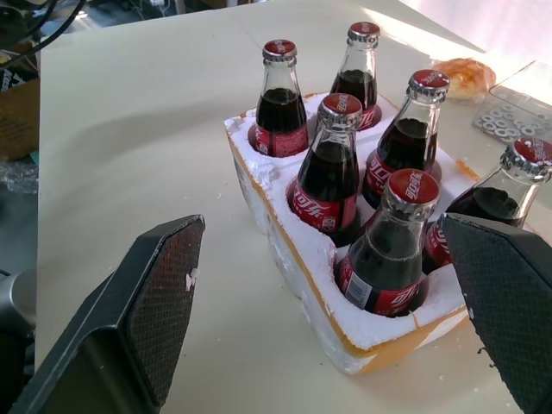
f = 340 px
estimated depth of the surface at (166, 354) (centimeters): 7
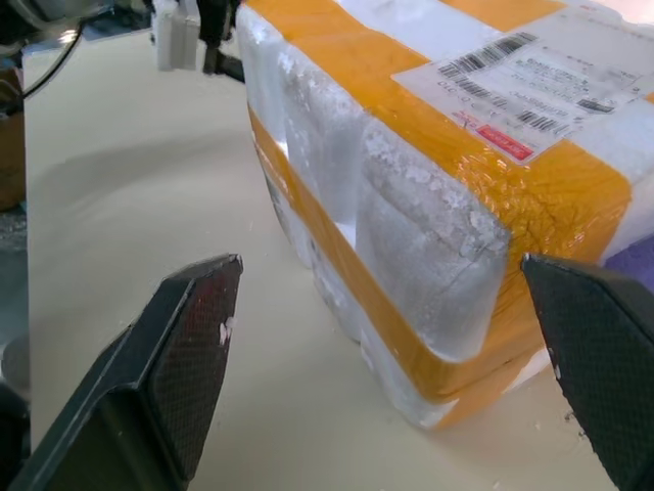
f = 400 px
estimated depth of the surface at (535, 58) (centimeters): 15
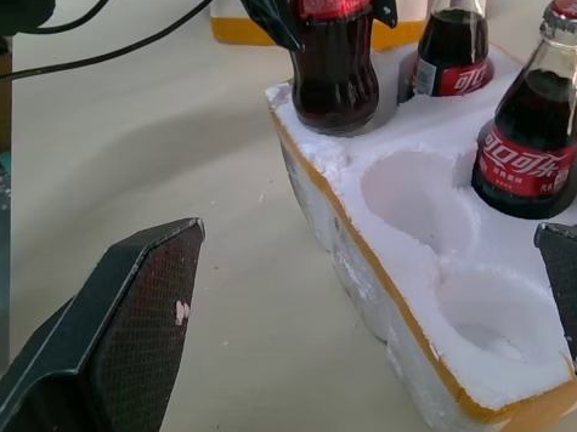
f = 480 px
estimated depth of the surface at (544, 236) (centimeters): 10
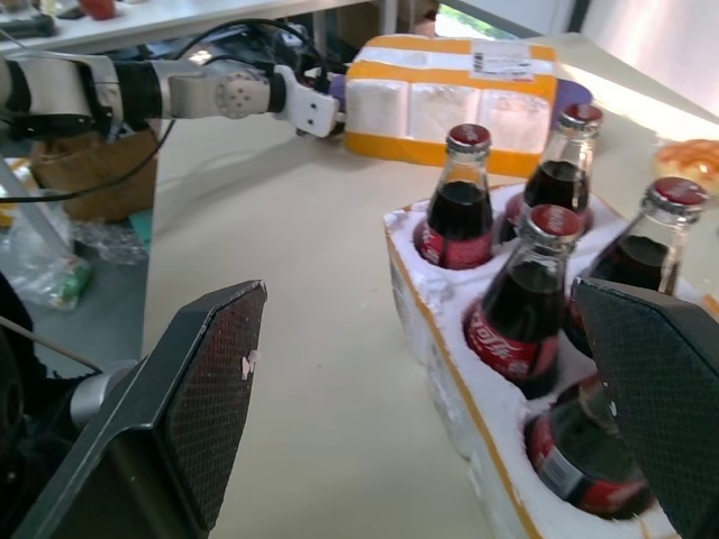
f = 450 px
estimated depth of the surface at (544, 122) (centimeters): 50
